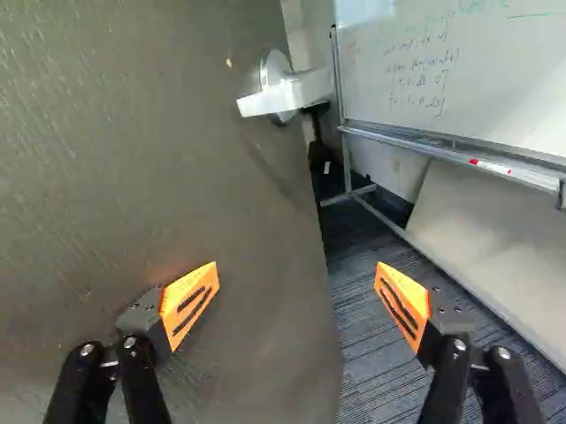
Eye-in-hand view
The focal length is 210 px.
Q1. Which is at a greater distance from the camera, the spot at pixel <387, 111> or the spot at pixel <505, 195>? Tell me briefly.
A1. Farther: the spot at pixel <387, 111>

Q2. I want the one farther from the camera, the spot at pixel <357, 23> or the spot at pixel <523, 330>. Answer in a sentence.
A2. The spot at pixel <357, 23> is deeper.

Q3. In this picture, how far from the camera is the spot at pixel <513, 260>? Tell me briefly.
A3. 0.80 meters.

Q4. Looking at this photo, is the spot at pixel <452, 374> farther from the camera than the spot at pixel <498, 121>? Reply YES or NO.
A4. NO

